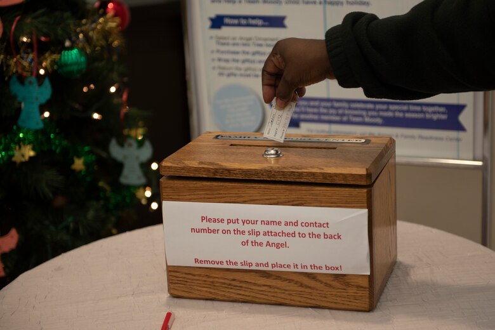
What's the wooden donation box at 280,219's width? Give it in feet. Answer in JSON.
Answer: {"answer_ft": 1.0}
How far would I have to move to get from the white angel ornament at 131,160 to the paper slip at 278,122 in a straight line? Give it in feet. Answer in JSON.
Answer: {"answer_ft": 3.0}
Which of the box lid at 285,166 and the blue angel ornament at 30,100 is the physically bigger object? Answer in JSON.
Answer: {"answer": "box lid"}
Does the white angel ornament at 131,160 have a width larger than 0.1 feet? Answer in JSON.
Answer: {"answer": true}
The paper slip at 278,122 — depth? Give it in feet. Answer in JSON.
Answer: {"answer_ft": 4.7}
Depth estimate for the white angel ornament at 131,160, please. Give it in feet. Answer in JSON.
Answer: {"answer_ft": 7.6}
